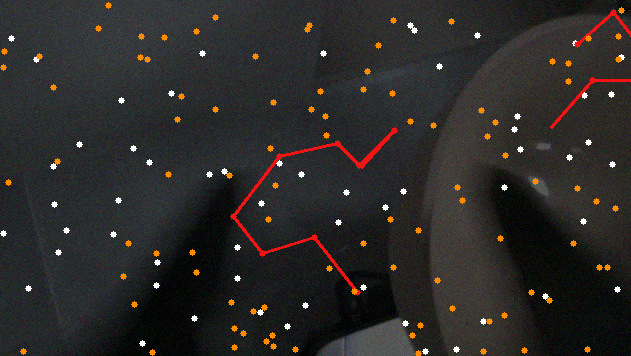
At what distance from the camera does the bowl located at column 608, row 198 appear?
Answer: 132 millimetres
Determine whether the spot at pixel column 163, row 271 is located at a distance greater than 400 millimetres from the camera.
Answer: yes
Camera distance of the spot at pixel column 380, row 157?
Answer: 712 millimetres
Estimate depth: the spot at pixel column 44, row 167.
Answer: 557 millimetres
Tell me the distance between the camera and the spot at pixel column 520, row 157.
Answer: 138 millimetres
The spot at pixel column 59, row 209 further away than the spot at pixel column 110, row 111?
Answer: yes
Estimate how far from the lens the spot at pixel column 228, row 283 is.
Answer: 673 millimetres
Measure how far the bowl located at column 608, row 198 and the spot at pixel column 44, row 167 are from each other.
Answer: 597 millimetres
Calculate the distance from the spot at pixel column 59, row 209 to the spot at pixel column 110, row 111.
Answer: 301 millimetres
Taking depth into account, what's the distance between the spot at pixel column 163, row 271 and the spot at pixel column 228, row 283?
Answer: 97 millimetres
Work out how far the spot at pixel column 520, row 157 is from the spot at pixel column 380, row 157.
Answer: 576 millimetres
